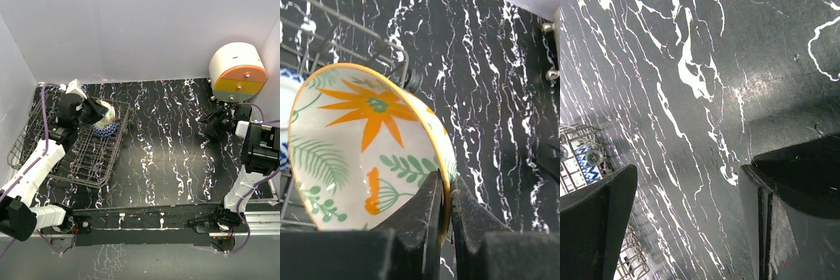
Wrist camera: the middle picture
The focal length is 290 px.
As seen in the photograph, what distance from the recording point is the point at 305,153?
0.645 ft

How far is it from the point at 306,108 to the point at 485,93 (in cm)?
41.7

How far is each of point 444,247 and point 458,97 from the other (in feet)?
0.82

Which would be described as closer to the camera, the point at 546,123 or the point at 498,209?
the point at 498,209

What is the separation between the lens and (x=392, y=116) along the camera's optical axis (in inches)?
7.10

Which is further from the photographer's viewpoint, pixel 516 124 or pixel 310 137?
pixel 516 124

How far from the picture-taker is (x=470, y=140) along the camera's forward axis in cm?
50.7

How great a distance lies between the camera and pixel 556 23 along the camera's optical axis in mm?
658

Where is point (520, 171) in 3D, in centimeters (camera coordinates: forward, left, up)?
(56.3, -19.9, -6.3)

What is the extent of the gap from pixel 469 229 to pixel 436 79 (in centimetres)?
43.0

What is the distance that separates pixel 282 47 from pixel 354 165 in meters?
0.24

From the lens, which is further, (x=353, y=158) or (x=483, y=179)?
(x=483, y=179)

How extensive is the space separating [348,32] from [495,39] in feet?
1.04

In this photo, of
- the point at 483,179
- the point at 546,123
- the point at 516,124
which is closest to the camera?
the point at 483,179

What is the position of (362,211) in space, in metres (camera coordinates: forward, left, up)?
(0.195, 0.037, -0.047)

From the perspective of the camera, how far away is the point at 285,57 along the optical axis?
1.216 ft

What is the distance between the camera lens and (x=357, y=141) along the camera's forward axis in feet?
0.65

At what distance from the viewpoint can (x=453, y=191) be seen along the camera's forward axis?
11.6cm

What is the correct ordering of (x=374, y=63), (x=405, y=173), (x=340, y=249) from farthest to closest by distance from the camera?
(x=374, y=63) → (x=405, y=173) → (x=340, y=249)

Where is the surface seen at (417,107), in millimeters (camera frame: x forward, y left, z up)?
(135, 1, 15)

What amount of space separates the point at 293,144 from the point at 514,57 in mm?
546

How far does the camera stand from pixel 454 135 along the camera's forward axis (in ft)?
1.60

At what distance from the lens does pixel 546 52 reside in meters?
0.69
